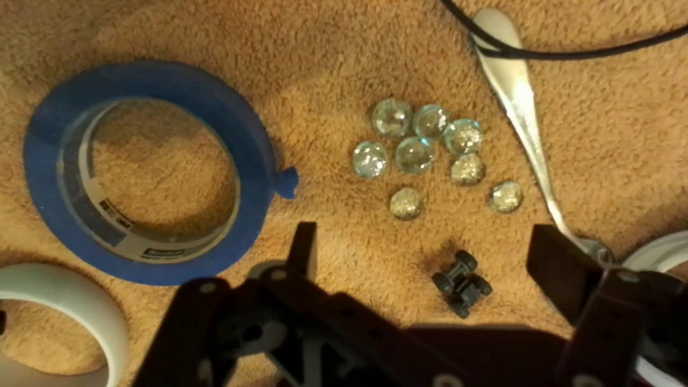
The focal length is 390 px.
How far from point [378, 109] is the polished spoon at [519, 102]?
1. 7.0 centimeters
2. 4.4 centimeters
1
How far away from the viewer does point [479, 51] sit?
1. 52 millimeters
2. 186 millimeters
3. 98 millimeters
2
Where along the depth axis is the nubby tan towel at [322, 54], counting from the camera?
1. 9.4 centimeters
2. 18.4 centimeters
2
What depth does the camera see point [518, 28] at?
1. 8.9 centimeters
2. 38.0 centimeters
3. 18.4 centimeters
3
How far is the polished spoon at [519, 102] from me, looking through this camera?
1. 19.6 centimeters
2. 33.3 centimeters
1
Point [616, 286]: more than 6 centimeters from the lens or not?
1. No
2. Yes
2
